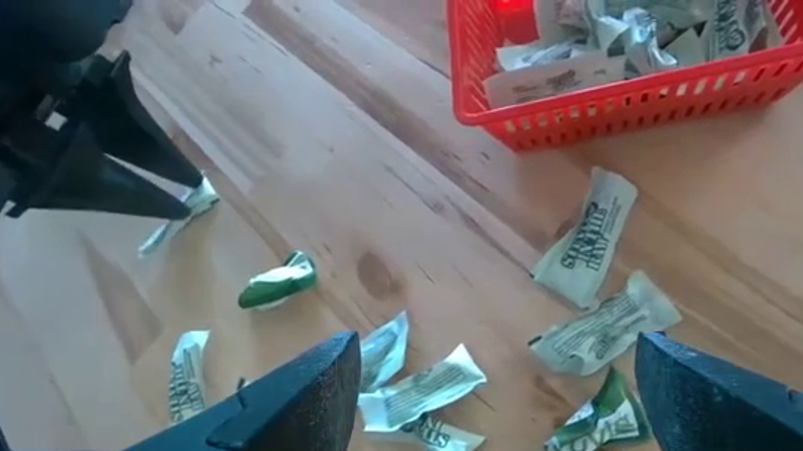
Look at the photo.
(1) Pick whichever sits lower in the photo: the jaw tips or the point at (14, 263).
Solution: The jaw tips.
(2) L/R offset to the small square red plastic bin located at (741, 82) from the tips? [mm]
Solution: 101 mm right.
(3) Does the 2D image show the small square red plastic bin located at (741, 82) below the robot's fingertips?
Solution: No.
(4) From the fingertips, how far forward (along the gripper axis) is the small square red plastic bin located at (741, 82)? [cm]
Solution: 10.7 cm.
